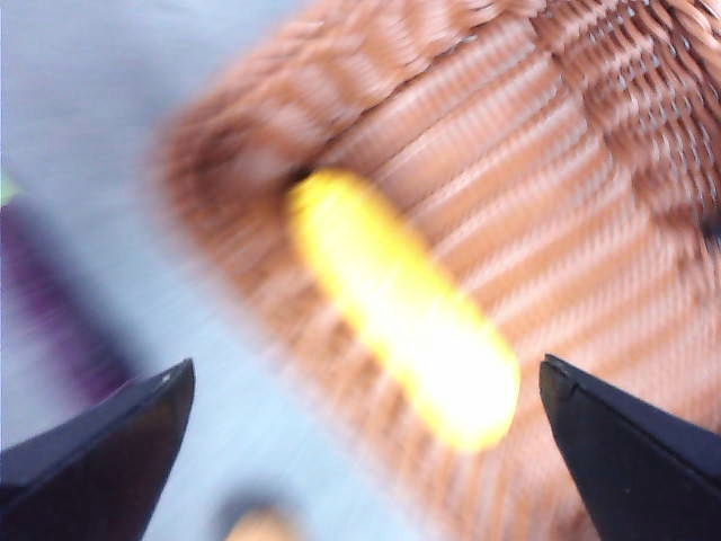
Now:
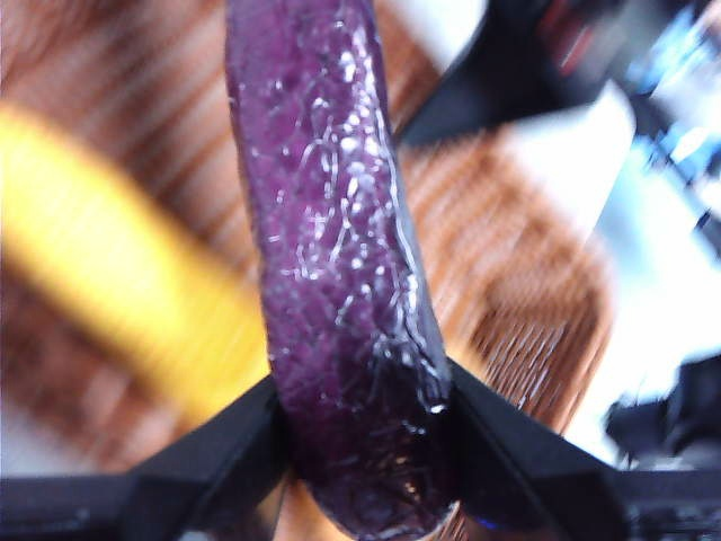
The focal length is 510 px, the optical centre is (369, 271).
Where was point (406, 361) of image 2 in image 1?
moved
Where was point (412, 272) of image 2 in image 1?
moved
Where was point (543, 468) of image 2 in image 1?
on the gripper
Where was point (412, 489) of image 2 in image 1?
moved
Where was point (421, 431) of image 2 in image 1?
moved
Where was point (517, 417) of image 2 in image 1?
on the gripper
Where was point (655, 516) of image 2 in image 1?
on the gripper
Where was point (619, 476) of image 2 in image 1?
on the gripper
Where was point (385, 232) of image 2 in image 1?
moved
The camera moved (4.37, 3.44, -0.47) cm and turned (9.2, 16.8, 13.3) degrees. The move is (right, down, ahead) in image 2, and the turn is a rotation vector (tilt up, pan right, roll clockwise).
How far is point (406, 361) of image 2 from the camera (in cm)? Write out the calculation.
Same point in image 1: it moved, so can't triangulate
Depth ≈ 9.4 cm
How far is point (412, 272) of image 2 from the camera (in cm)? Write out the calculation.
Same point in image 1: it moved, so can't triangulate
Depth ≈ 9.6 cm
